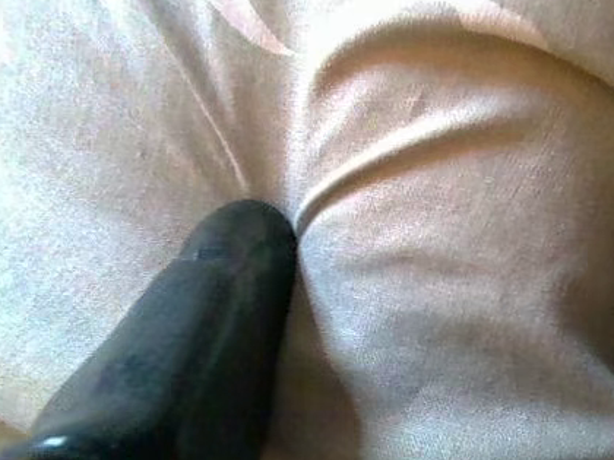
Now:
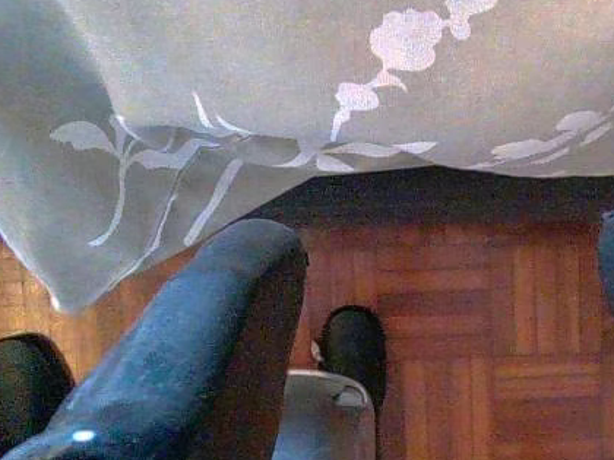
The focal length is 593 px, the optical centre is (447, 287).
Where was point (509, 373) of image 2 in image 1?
out of view
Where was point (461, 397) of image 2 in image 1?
out of view
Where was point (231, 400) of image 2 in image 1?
on the gripper
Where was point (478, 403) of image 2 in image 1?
out of view
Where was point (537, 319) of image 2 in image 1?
out of view
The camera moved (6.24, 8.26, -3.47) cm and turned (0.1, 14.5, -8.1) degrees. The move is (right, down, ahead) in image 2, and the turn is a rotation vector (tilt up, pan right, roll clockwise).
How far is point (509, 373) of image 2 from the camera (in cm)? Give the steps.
In image 1: out of view, so can't triangulate
Depth by eye: about 68.3 cm
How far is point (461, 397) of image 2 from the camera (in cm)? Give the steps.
In image 1: out of view, so can't triangulate
Depth by eye: about 68.3 cm
